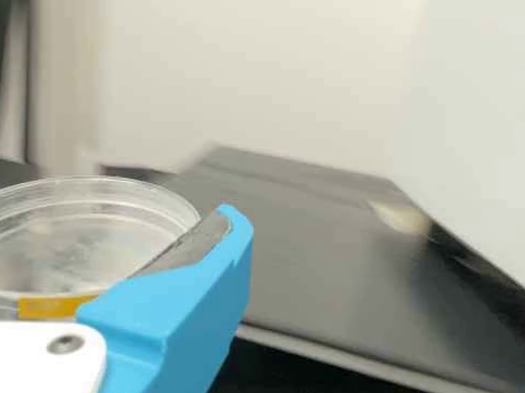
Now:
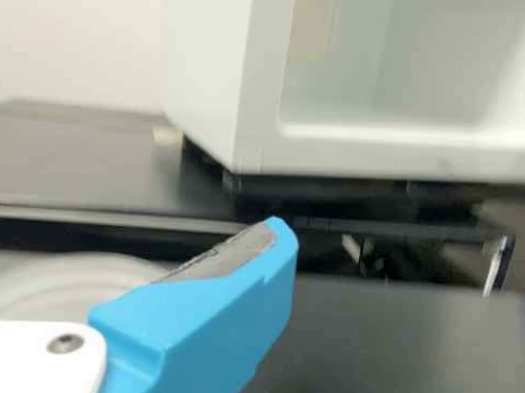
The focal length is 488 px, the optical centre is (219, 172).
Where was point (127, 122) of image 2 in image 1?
[337, 187]
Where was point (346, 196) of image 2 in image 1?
out of view
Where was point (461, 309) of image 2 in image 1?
out of view
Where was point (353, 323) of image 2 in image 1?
out of view
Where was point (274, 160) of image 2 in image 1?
out of view
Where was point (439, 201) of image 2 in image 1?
out of view
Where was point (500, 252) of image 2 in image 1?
out of view
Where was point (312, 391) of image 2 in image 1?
out of view
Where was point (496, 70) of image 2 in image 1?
out of view
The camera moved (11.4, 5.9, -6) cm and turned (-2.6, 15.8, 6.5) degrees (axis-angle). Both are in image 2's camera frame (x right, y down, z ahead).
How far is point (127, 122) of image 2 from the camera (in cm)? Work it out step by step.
Match in image 1: (337, 187)
Lens distortion: small
Corrected for the turn = (337, 187) rotated by (2.6, -15.8, -6.5) degrees = (200, 159)
Disparity in x = 200 - 127 = 73 px
Pixels from centre = 200 - 219 = -19 px
Depth = (focal length * move right - pixels from centre * move ahead) / disparity = (488 * 11.4 - (-19) * (-6)) / 73 = (5563.2 - 114) / 73 = 5449.2 / 73 = 74.6 cm
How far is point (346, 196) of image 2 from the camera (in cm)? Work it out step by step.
Match in image 1: out of view, so can't triangulate
Depth by eye ≈ 39.3 cm
